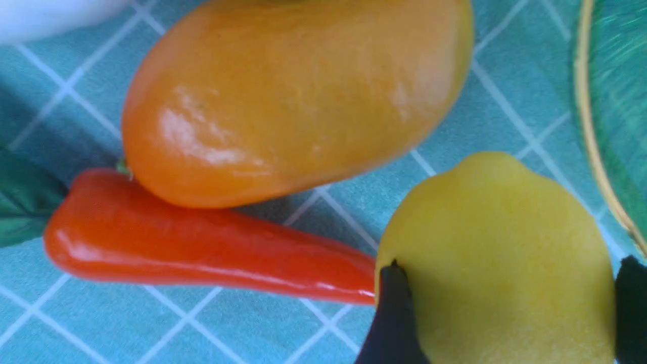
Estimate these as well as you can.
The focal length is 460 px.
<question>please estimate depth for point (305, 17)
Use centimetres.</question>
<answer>Point (305, 17) appears at a camera distance of 13 centimetres.</answer>
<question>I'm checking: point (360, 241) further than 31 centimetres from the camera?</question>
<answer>no</answer>
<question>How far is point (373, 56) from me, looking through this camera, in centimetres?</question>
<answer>Point (373, 56) sits 13 centimetres from the camera.</answer>
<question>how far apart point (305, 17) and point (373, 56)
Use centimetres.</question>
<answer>A string stretched from point (305, 17) to point (373, 56) would measure 2 centimetres.</answer>
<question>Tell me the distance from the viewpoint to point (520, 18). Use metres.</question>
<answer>The camera is separated from point (520, 18) by 0.19 metres.</answer>
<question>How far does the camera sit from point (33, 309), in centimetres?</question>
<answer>Point (33, 309) sits 19 centimetres from the camera.</answer>
